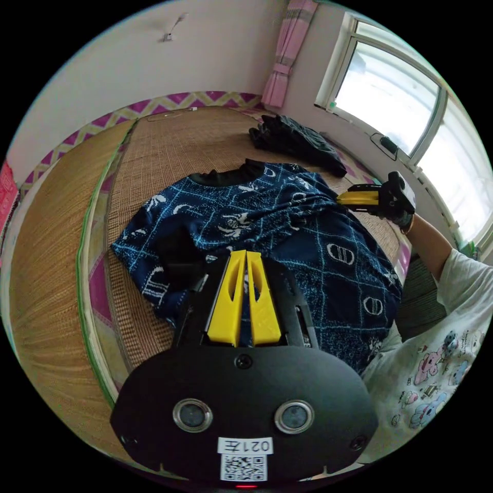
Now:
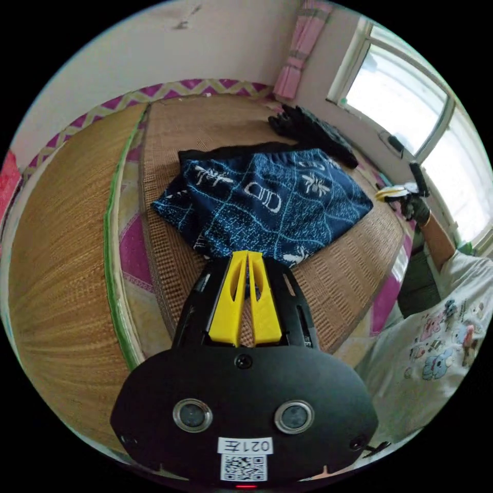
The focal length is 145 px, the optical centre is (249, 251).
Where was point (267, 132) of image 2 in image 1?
[245, 146]
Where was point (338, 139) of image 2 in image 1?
[323, 147]
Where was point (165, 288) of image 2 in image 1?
[122, 329]
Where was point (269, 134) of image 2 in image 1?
[247, 148]
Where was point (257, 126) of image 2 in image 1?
[236, 140]
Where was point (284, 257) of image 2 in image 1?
hidden
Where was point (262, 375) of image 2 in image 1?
on the gripper
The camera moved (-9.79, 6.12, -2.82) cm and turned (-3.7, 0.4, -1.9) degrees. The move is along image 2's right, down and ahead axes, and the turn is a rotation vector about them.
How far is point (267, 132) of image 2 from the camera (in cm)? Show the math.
Same point in image 1: (245, 146)
Lens distortion: too large to triangulate
Depth by eye ≈ 55.9 cm
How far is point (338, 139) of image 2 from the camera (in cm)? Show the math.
Same point in image 1: (323, 147)
Lens distortion: too large to triangulate
Depth by eye ≈ 54.6 cm
